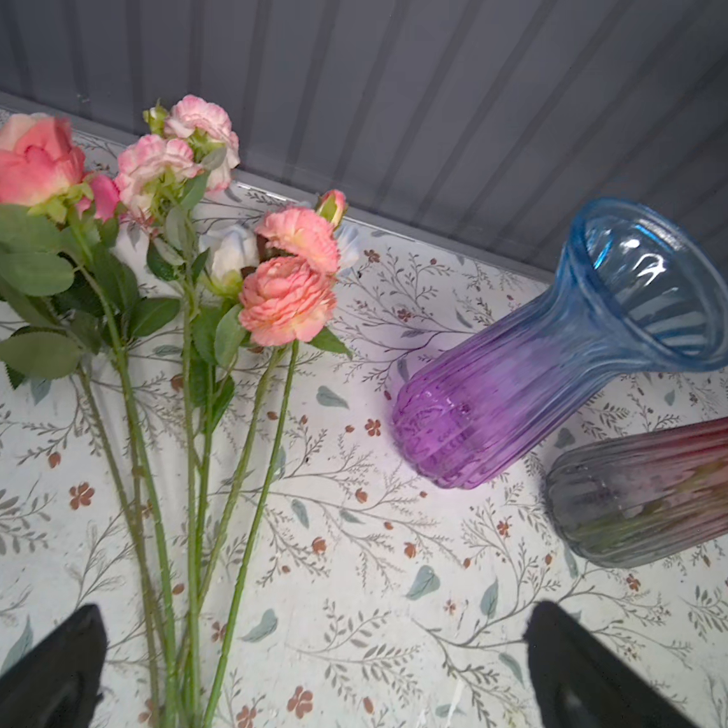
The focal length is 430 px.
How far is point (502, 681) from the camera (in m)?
0.327
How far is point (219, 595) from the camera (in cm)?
29.7
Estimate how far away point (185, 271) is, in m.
0.379
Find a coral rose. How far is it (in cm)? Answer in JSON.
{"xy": [287, 298], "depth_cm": 31.7}
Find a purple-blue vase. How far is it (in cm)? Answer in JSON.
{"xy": [521, 367], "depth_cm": 26.5}
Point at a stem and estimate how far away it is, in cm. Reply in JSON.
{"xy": [241, 585], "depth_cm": 28.4}
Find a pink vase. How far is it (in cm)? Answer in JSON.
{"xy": [653, 492], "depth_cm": 31.6}
